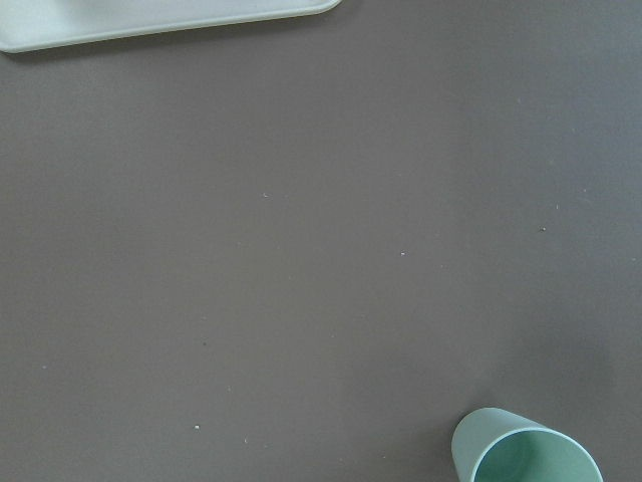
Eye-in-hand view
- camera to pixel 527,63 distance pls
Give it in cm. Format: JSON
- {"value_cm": 36.3}
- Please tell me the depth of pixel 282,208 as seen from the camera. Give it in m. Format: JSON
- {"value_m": 0.359}
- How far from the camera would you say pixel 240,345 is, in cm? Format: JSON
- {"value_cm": 35.2}
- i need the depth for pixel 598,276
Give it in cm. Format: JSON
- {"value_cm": 34.9}
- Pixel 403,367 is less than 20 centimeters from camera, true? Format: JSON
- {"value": false}
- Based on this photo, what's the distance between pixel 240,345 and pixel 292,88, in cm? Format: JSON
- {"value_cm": 20.3}
